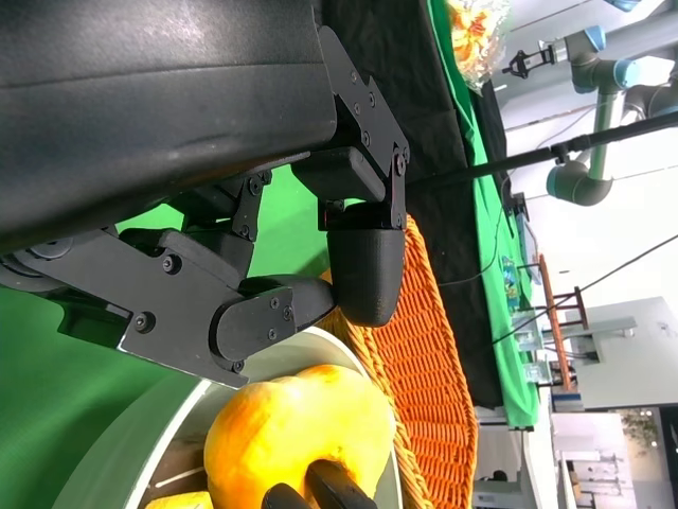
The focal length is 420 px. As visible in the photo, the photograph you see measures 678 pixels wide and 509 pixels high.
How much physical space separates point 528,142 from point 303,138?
1.896 meters

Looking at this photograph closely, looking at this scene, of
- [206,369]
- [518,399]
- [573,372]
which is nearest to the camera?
[206,369]

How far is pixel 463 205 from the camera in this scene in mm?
877

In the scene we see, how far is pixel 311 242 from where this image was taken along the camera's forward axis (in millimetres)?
397

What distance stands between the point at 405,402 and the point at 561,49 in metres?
1.185

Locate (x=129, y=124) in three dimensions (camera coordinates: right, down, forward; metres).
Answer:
(-0.031, -0.018, 0.058)

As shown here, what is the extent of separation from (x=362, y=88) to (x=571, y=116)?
1.855m

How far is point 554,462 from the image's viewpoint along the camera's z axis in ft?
5.254

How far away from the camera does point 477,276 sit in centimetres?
92.4

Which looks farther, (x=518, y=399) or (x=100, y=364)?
(x=518, y=399)

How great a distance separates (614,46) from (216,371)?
5.542 ft

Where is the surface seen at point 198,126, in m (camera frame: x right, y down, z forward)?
(-0.024, -0.020, 0.066)

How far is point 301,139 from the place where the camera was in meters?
0.087

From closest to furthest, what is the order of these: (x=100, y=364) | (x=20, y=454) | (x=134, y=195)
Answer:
(x=134, y=195), (x=20, y=454), (x=100, y=364)

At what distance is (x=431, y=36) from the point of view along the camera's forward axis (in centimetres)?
76.3

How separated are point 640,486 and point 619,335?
684.5 cm

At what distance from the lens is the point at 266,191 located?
349 millimetres

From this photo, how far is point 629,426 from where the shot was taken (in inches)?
258.98

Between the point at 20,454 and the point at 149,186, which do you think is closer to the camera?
the point at 149,186

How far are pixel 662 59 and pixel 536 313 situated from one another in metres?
0.995

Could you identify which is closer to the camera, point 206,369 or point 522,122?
point 206,369

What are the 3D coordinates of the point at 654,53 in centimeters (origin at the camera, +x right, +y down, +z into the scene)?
(98.8, -64.7, 132.2)

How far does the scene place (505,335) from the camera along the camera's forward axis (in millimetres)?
966
